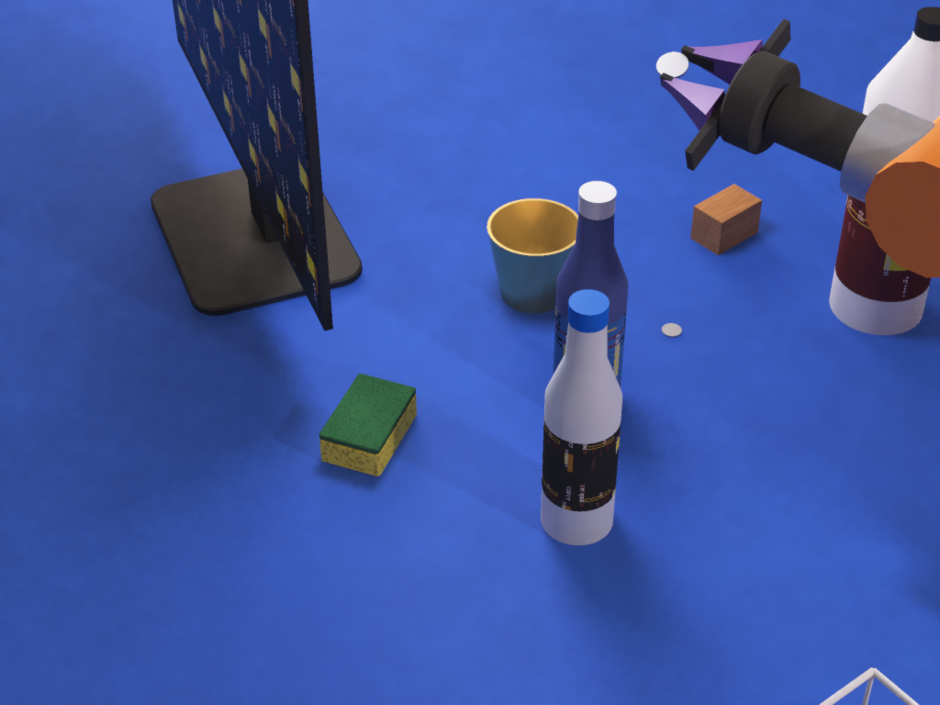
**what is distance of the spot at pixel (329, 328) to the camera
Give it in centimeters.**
~141 cm.

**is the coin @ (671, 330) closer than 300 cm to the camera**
Yes.

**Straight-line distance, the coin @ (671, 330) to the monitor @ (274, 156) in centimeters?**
~40 cm.

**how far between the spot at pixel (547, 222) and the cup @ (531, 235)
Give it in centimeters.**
~2 cm.

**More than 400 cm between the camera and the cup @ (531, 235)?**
No.

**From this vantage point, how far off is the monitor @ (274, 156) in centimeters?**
~143 cm.

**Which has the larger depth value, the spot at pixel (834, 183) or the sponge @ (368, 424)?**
The spot at pixel (834, 183).

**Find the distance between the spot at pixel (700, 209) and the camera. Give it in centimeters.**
~162 cm.

